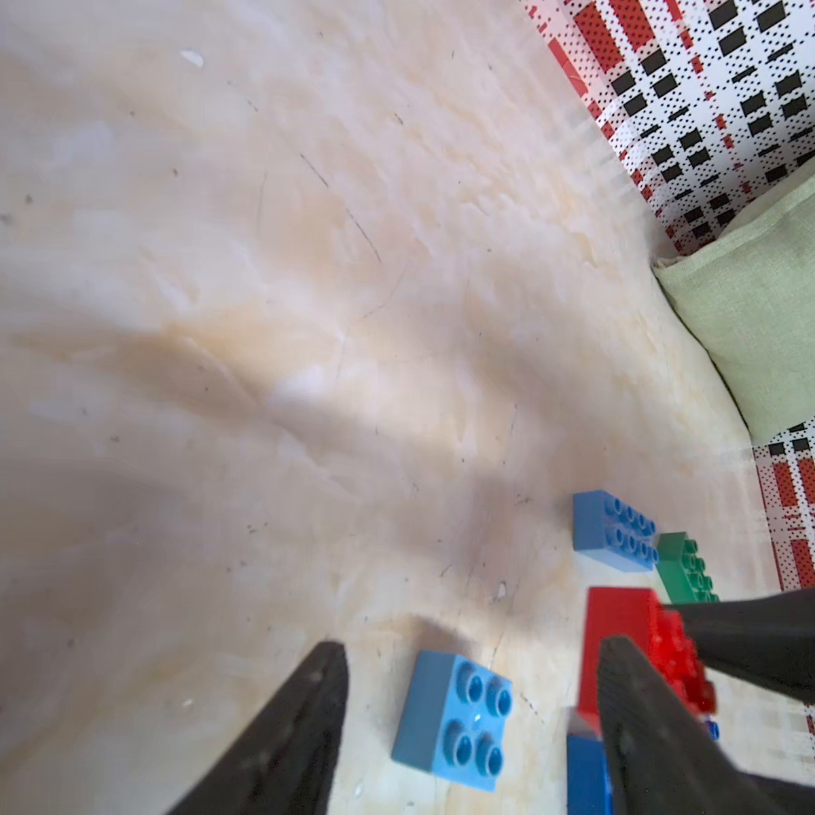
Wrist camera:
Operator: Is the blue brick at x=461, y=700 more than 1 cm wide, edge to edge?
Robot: Yes
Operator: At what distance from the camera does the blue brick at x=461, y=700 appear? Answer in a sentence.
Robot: I'd say 15.2 cm.
